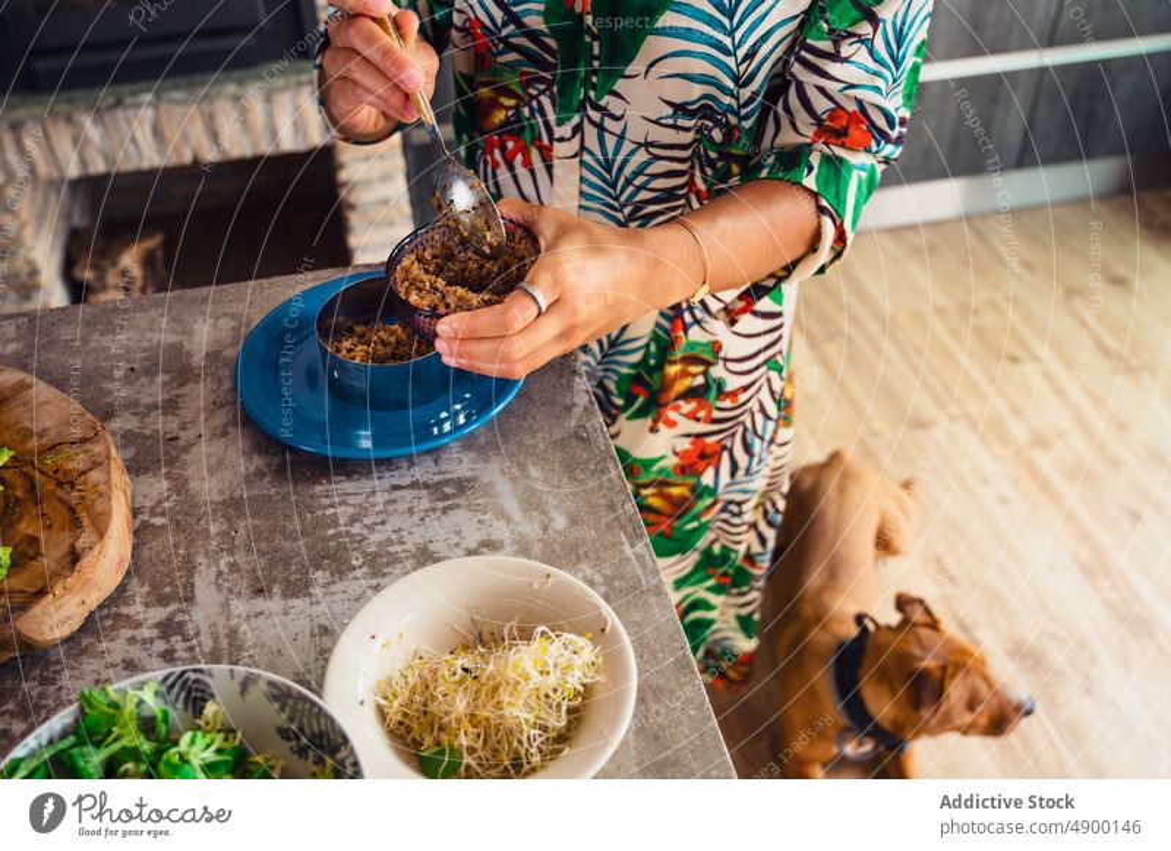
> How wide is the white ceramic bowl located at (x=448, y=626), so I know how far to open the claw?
approx. 185mm
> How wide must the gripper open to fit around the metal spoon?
approx. 33mm
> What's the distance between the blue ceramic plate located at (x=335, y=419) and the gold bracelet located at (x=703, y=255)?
approx. 287mm
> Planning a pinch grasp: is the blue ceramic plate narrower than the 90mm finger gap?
nope
